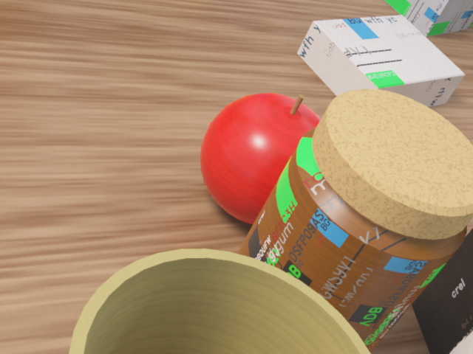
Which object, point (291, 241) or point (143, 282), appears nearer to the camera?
point (143, 282)

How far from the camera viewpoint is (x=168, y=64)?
458 millimetres

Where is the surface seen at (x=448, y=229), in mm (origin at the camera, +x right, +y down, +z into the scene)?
(67, 17, 248)

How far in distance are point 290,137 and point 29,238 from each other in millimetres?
120

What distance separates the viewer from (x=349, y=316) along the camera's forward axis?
0.269 meters

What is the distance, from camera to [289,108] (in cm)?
36.1

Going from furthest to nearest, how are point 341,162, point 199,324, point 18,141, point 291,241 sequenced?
point 18,141
point 291,241
point 341,162
point 199,324

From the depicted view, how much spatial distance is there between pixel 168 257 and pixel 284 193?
0.083 meters

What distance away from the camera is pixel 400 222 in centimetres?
24.3

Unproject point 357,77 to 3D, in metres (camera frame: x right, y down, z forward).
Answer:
(0.074, -0.061, 0.484)

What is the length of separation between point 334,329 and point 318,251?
2.34 inches

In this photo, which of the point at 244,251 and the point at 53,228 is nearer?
the point at 244,251

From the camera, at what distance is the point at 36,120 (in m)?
0.384

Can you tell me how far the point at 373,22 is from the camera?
1.747 ft

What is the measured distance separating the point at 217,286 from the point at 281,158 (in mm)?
147

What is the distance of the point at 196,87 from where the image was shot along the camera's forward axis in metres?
0.452

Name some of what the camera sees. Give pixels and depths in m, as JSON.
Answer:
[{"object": "jar", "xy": [369, 207], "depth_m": 0.243}]

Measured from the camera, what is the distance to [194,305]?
0.209m
